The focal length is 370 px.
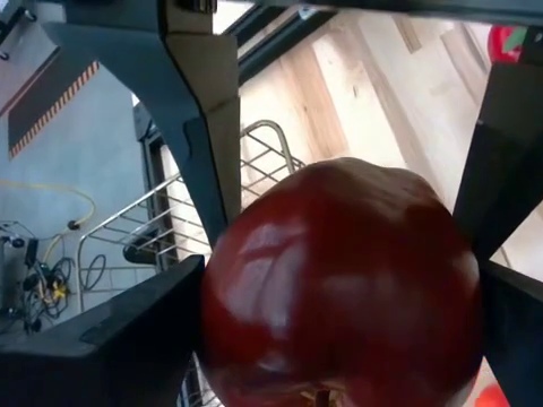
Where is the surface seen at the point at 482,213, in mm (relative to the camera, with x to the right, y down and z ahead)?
(62, 3, 102)

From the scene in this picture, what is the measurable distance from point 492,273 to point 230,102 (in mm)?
90

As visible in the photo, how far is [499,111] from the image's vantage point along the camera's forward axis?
104 mm

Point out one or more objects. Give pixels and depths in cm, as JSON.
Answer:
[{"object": "dark red apple", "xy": [339, 282], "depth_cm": 7.0}]

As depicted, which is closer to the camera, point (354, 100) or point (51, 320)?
point (354, 100)

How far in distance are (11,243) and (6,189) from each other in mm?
593

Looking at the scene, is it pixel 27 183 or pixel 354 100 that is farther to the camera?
pixel 27 183

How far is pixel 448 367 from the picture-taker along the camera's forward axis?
2.83 inches

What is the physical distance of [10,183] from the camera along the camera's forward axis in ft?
10.387

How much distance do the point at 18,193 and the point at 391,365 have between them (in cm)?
359.4

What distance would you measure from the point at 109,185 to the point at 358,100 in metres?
2.173

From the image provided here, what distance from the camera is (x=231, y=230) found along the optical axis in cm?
9.1

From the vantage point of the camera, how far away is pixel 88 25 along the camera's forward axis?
80 mm

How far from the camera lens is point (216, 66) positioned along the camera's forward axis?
10.9 cm

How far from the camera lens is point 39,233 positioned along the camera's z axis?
2.730m

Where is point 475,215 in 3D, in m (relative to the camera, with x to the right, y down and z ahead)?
(0.062, 0.004, 0.105)

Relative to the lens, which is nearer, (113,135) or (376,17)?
(376,17)

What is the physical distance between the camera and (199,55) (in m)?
0.097
